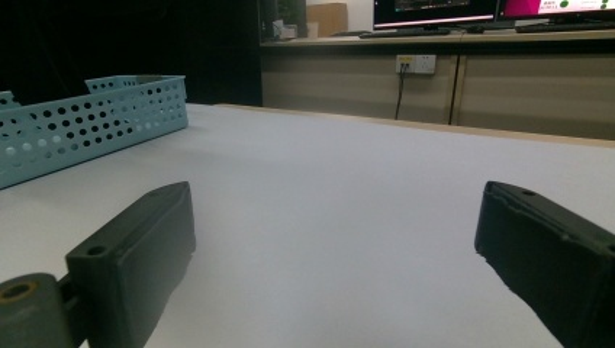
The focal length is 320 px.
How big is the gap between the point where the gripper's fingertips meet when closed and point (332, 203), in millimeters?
176

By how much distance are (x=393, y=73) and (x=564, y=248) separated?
1.51 meters

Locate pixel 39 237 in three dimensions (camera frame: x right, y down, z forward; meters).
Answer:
(-0.226, 0.054, 0.265)

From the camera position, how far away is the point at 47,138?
37.3cm

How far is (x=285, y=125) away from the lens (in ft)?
1.68

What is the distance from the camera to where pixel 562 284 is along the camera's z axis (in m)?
0.07

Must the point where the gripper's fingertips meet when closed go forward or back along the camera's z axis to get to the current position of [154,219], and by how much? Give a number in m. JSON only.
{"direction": "back", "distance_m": 0.043}

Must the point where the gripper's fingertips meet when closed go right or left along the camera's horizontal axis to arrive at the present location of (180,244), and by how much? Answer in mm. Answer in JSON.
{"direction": "left", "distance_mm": 41}

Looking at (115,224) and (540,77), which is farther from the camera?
(540,77)

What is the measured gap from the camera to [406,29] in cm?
171.7

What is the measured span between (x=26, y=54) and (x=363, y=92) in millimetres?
1362

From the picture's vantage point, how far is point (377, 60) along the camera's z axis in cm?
146.6

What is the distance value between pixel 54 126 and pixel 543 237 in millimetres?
475

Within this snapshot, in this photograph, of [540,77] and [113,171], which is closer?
[113,171]

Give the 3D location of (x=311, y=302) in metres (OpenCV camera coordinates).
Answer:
(0.003, 0.077, 0.188)

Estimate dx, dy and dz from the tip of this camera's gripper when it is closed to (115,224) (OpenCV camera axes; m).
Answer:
(-0.050, 0.004, -0.045)

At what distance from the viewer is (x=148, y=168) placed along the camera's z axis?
38.6 cm

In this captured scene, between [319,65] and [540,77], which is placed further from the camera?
[319,65]

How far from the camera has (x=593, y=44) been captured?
3.573 feet

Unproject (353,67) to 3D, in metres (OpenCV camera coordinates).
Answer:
(0.226, -0.519, 1.538)

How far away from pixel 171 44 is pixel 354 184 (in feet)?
3.32

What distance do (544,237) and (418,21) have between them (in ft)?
6.20

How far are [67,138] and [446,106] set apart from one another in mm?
1402

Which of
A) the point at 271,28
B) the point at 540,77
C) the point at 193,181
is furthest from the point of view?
the point at 271,28

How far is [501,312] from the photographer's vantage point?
0.567 feet

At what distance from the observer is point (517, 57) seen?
1.22m

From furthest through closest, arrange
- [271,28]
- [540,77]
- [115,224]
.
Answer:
[271,28] → [540,77] → [115,224]
